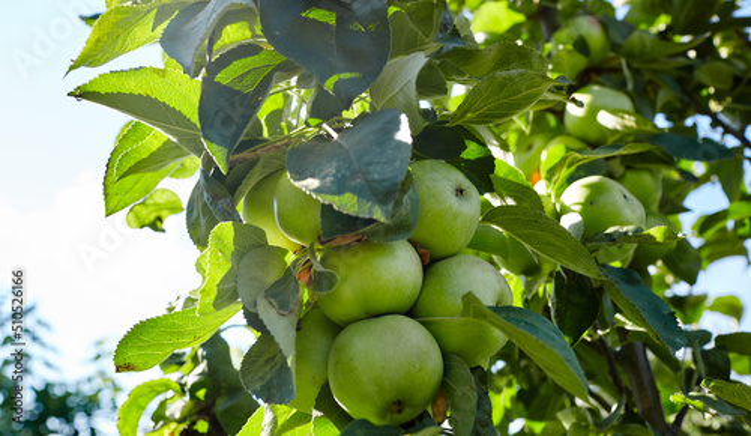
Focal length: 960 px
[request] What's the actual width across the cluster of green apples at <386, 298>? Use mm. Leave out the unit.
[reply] 155
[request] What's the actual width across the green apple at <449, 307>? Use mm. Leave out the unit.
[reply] 68
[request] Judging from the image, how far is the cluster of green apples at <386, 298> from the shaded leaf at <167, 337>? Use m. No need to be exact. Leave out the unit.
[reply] 0.15
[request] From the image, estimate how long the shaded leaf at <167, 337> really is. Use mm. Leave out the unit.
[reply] 86
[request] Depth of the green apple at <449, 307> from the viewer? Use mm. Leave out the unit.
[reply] 573
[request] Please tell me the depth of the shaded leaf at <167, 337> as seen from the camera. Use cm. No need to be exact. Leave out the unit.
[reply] 61
